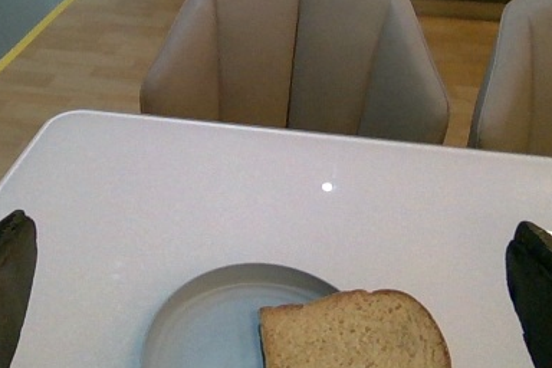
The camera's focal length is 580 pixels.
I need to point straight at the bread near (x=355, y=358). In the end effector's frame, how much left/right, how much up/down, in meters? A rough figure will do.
0.09 right, 0.30 down
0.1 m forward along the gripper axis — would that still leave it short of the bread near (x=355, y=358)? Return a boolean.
true
